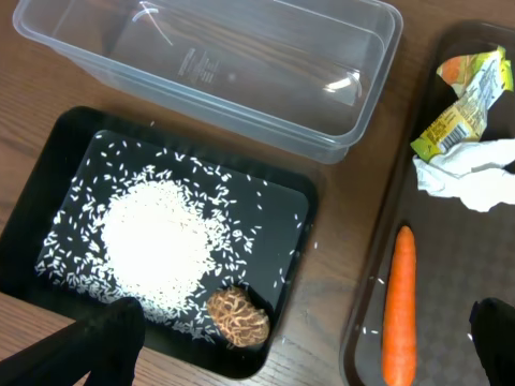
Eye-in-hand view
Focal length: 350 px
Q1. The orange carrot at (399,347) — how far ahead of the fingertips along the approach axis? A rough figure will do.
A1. 14 cm

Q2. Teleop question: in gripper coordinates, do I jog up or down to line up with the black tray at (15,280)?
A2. Down

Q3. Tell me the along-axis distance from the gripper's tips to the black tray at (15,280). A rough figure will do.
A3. 19 cm

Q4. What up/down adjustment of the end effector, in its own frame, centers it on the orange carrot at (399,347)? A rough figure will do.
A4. 18 cm down

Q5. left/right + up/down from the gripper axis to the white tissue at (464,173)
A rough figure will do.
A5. 14 cm to the right and 5 cm down

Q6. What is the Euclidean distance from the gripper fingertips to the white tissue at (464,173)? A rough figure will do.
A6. 28 cm

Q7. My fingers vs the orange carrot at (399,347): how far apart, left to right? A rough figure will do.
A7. 8 cm to the right

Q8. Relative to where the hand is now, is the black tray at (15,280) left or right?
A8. Left

